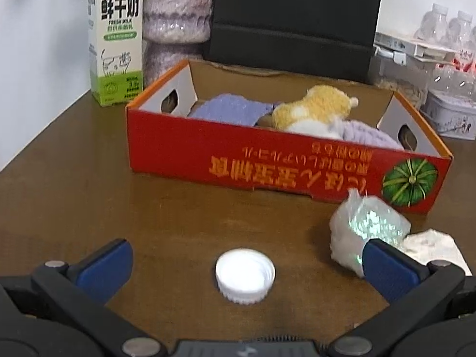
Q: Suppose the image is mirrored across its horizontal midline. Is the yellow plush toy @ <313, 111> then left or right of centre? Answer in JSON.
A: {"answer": "right"}
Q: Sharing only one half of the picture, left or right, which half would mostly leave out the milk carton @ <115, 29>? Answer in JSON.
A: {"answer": "right"}
